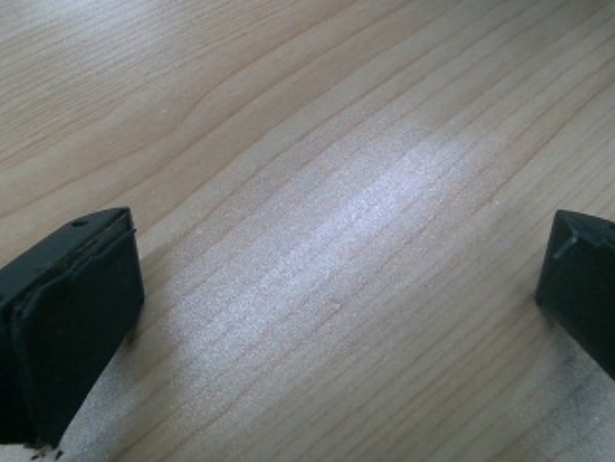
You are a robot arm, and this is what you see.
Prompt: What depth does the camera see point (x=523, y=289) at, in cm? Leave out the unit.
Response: 9.9

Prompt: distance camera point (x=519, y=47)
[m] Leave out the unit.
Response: 0.129

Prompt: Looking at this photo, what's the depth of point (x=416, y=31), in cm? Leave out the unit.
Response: 13.1

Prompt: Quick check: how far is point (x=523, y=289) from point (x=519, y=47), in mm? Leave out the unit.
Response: 79

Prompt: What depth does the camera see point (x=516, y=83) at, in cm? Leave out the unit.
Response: 12.3

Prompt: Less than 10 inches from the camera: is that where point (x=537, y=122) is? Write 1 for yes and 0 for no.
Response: 1

